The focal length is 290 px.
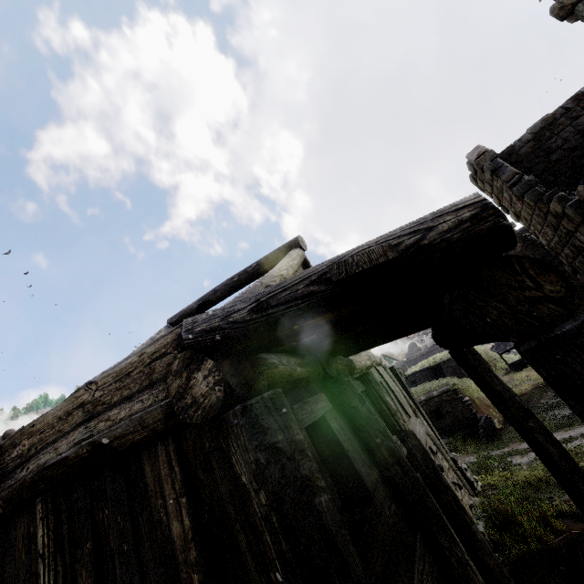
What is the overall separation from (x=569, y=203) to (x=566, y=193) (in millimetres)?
779

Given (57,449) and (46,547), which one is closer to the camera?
(46,547)

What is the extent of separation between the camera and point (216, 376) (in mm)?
2186

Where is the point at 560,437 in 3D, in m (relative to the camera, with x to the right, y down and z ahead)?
(10.69, 5.79, 11.62)

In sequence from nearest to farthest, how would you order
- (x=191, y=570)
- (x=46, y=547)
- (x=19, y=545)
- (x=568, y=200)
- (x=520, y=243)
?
(x=191, y=570) < (x=46, y=547) < (x=19, y=545) < (x=568, y=200) < (x=520, y=243)

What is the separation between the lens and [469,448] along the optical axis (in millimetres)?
15023

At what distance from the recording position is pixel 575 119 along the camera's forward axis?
9602 mm

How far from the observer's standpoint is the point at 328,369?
4.51 m

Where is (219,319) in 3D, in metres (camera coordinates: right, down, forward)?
(-0.58, 0.22, 2.34)

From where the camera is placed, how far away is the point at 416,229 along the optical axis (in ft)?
6.32

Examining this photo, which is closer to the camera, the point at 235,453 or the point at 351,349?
the point at 235,453

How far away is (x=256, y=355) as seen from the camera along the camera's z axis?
2.98m

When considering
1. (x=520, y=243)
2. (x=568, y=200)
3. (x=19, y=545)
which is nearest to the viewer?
(x=19, y=545)

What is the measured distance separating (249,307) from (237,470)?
115cm

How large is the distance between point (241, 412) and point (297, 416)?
831 mm

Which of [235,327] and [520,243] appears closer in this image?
[235,327]

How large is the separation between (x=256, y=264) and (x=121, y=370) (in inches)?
208

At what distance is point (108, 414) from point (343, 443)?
7.99 feet

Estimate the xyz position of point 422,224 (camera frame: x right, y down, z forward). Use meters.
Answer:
(0.86, -0.45, 1.93)

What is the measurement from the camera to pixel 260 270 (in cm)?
787

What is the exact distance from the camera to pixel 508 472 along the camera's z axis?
10375 mm

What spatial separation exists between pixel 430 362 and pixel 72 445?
3623 centimetres

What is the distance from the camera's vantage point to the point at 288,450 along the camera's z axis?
200cm
